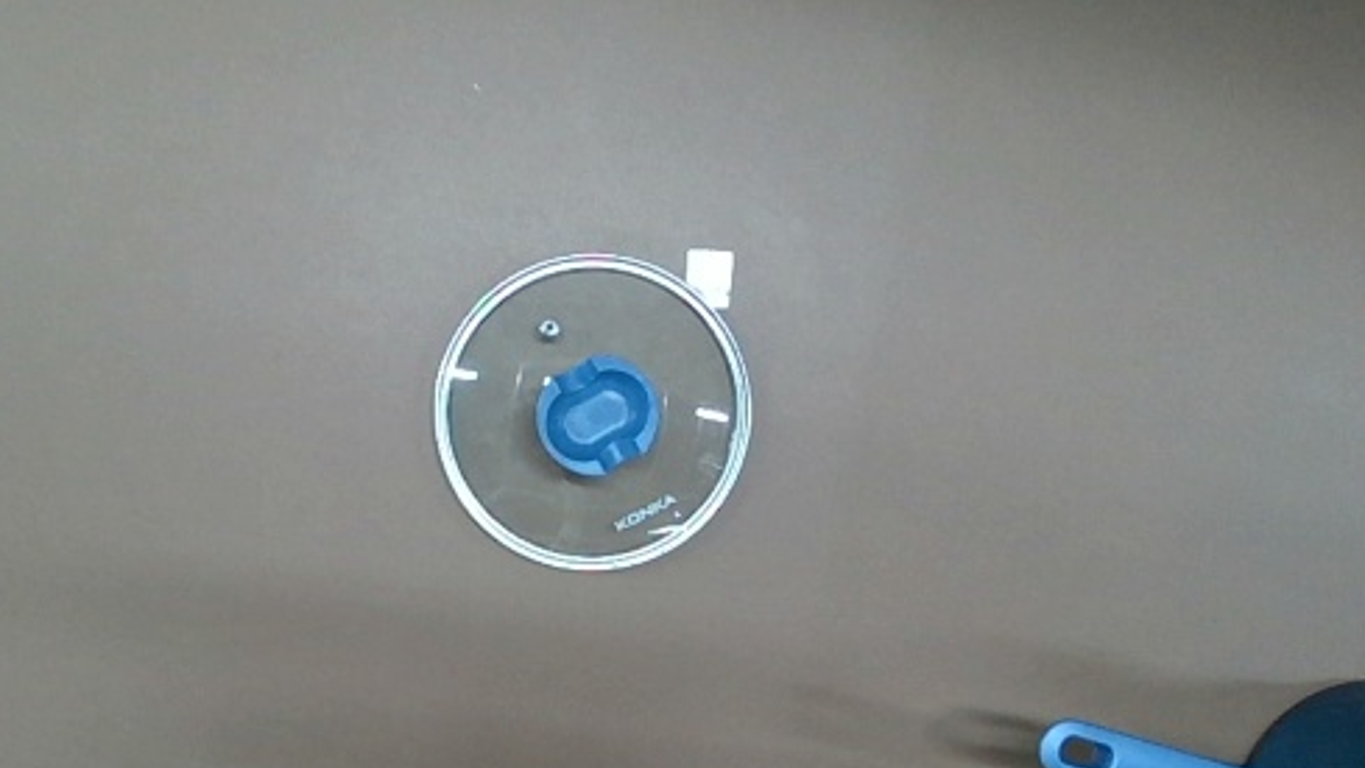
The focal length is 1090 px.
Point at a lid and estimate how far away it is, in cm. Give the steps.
Position in the image: (595, 414)
Edge pixels: (436, 411), (749, 411)
Span in the image = 749 − 436 = 313 px
Real span ≈ 17.0 cm
Distance from the camera = focal length × real span / span in the image = 1090 × 17.0 / 313 = 59.2 cm
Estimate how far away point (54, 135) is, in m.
0.564
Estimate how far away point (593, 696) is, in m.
0.608
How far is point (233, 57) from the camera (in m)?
0.564
